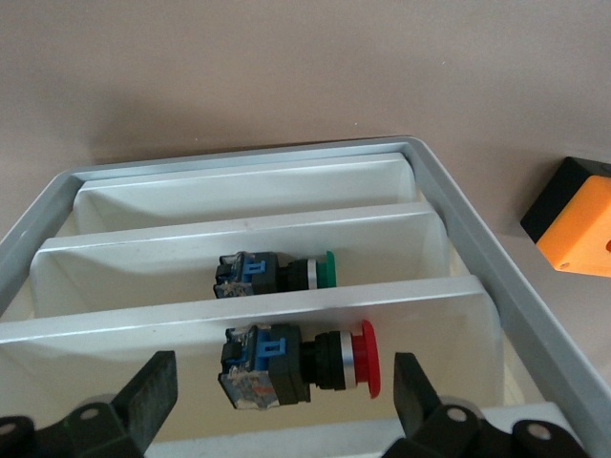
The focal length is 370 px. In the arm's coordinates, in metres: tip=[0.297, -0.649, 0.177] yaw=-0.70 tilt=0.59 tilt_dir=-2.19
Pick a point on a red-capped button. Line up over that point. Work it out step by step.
Red-capped button: at (301, 363)
Going straight down, the gripper lands at: (284, 326)
Gap right in the picture ≈ 0.007 m
Gap up in the picture ≈ -0.011 m
Picture right, in the arm's axes = (cos(yaw), sin(yaw)) = (cos(-0.70), sin(-0.70)) = (0.765, -0.644)
Picture up, in the arm's axes = (-sin(yaw), cos(yaw)) = (0.644, 0.765)
Move = gap right * picture right + gap up * picture up = 0.007 * (0.765, -0.644) + (-0.011) * (0.644, 0.765) = (-0.002, -0.013) m
Target = tip + move = (0.297, -0.649) + (-0.002, -0.013) = (0.295, -0.662) m
Length of the move = sqrt((-0.002)^2 + (-0.013)^2) = 0.013 m
Lined up already (within 0.02 m)? 0.013 < 0.02, so yes
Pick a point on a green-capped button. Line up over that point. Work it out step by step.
Green-capped button: at (277, 274)
Going straight down, the gripper lands at: (284, 326)
Gap right in the picture ≈ -0.006 m
Gap up in the picture ≈ -0.017 m, ignoring height (the point only appears above the landing spot because of the viewpoint)
Picture right, in the arm's axes = (cos(yaw), sin(yaw)) = (cos(-0.70), sin(-0.70)) = (0.765, -0.644)
Picture up, in the arm's axes = (-sin(yaw), cos(yaw)) = (0.644, 0.765)
Move = gap right * picture right + gap up * picture up = -0.006 * (0.765, -0.644) + (-0.017) * (0.644, 0.765) = (-0.016, -0.009) m
Target = tip + move = (0.297, -0.649) + (-0.016, -0.009) = (0.281, -0.658) m
Length of the move = sqrt((-0.016)^2 + (-0.009)^2) = 0.018 m
Lined up already (within 0.02 m)? 0.018 < 0.02, so yes
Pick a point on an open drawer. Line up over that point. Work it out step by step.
Open drawer: at (458, 239)
Going straight down, the gripper lands at: (284, 326)
Gap right in the picture ≈ 0.103 m
Gap up in the picture ≈ 0.011 m
Picture right, in the arm's axes = (cos(yaw), sin(yaw)) = (cos(-0.70), sin(-0.70)) = (0.765, -0.644)
Picture up, in the arm's axes = (-sin(yaw), cos(yaw)) = (0.644, 0.765)
Move = gap right * picture right + gap up * picture up = 0.103 * (0.765, -0.644) + 0.011 * (0.644, 0.765) = (0.086, -0.058) m
Target = tip + move = (0.297, -0.649) + (0.086, -0.058) = (0.383, -0.707) m
Length of the move = sqrt(0.086^2 + (-0.058)^2) = 0.104 m
Lined up already (within 0.02 m)? 0.104 >= 0.02, so no
